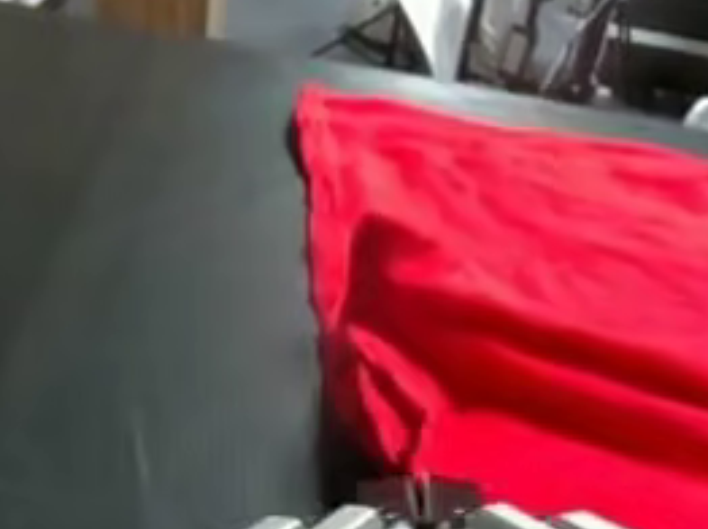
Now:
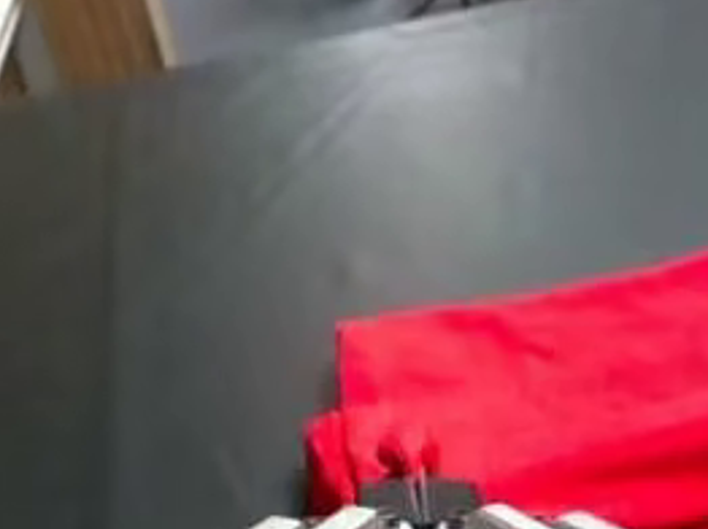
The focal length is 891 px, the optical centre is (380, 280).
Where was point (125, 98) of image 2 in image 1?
[157, 48]
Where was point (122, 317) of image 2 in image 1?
[68, 234]
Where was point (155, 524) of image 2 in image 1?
[10, 461]
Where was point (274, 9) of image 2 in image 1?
hidden
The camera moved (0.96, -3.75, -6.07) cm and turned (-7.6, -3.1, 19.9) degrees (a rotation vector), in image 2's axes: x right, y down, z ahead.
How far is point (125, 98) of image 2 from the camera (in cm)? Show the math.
Same point in image 1: (157, 48)
Lens distortion: small
Corrected for the turn = (157, 48) rotated by (7.6, 3.1, -19.9) degrees = (112, 9)
Disparity in y = 9 - 98 = -89 px
Pixels from centre = 9 - 280 = -271 px
Depth = (focal length * move down - pixels from centre * move ahead) / disparity = (891 * (-3.75) - (-271) * (-6.07)) / (-89) = (-3341.25 - 1644.97) / (-89) = -4986.22 / (-89) = 56.0 cm
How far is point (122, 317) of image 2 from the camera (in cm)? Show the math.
Same point in image 1: (68, 234)
Lens distortion: small
Corrected for the turn = (68, 234) rotated by (7.6, 3.1, -19.9) degrees = (101, 219)
Disparity in y = 219 - 317 = -98 px
Pixels from centre = 219 - 280 = -61 px
Depth = (focal length * move down - pixels from centre * move ahead) / disparity = (891 * (-3.75) - (-61) * (-6.07)) / (-98) = (-3341.25 - 370.27) / (-98) = -3711.52 / (-98) = 37.9 cm
